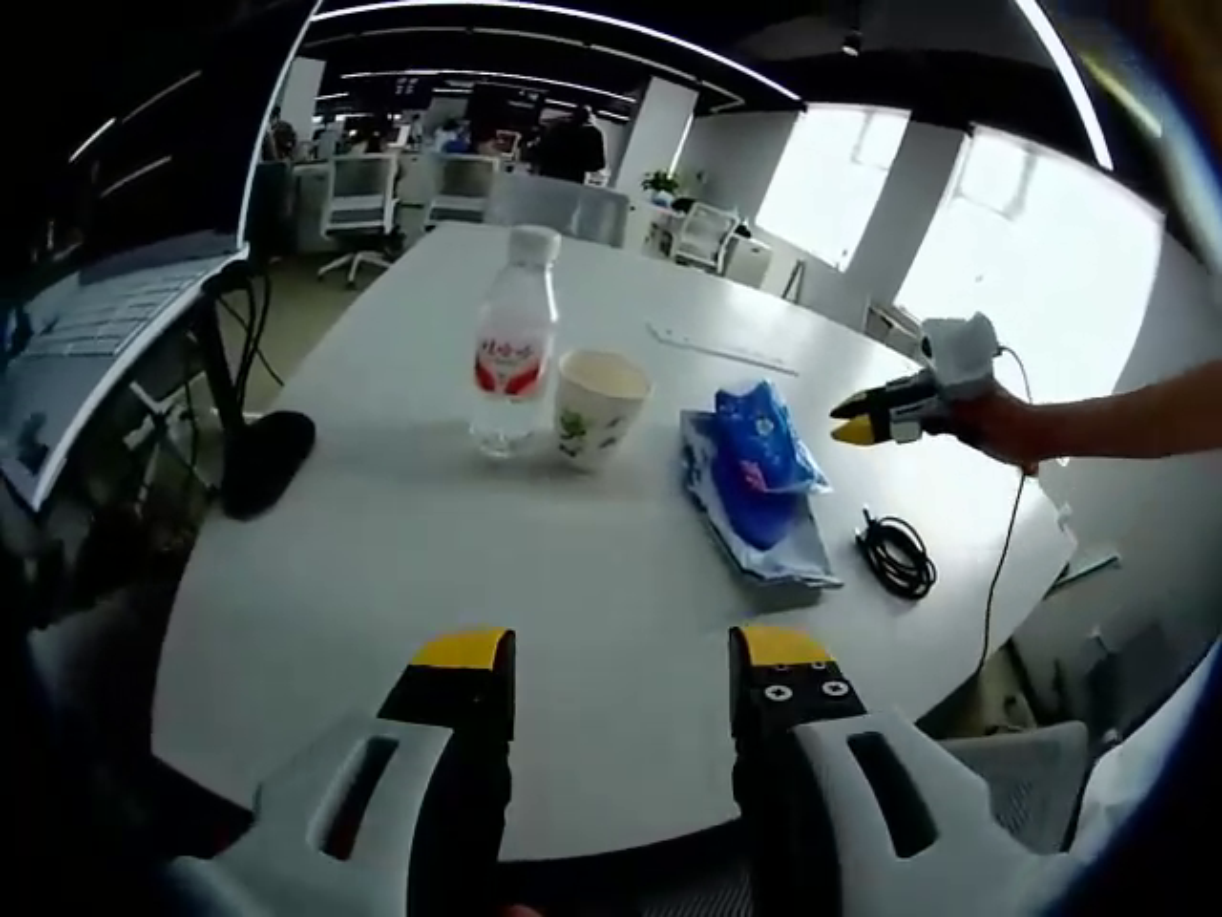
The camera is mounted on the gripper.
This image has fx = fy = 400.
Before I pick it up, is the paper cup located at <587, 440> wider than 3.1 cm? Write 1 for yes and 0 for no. 1
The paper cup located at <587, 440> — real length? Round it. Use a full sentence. In the real world, the longest dimension of the paper cup located at <587, 440> is about 9 cm.
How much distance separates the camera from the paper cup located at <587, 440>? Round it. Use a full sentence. Along the camera's viewing axis, the paper cup located at <587, 440> is 30 cm out.
